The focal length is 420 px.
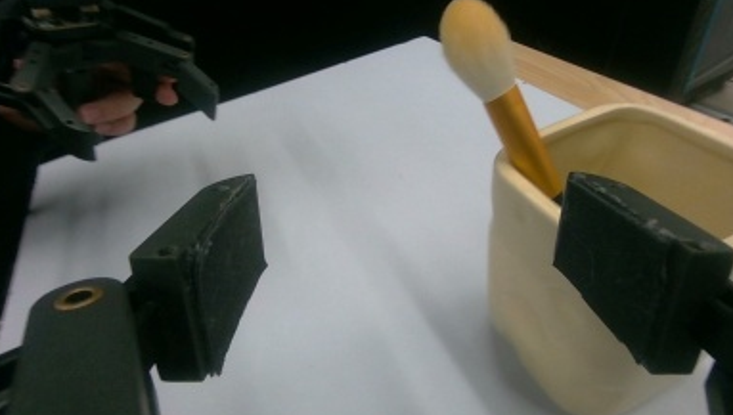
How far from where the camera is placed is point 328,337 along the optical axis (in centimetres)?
24.7

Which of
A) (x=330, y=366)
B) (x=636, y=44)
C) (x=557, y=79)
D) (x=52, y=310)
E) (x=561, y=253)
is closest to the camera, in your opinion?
(x=52, y=310)

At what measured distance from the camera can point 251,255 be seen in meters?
0.10

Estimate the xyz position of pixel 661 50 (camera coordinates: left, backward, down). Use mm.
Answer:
(-882, -1211, -470)

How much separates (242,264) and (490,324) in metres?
0.18

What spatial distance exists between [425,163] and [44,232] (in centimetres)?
34.2

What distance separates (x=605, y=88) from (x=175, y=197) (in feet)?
1.49

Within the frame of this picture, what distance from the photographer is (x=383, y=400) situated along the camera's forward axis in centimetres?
21.3

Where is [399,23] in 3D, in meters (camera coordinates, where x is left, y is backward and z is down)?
(-0.063, -0.792, -0.349)

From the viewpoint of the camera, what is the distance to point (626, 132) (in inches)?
7.24

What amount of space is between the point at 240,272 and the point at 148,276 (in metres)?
0.02

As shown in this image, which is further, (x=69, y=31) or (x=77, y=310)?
(x=69, y=31)

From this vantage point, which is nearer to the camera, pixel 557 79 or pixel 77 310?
pixel 77 310

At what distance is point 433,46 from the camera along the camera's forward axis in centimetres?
54.4

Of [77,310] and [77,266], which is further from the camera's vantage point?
[77,266]

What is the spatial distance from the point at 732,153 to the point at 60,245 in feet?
1.48

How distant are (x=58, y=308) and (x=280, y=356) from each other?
0.634 feet

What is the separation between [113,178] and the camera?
0.43 metres

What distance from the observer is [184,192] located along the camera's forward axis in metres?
0.39

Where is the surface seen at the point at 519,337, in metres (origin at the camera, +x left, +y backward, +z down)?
(-0.074, -0.198, 0.063)

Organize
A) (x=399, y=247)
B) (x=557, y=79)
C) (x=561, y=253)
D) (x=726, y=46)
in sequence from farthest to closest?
(x=726, y=46)
(x=557, y=79)
(x=399, y=247)
(x=561, y=253)

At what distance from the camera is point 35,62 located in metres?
0.25

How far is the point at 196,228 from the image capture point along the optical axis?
3.04 inches
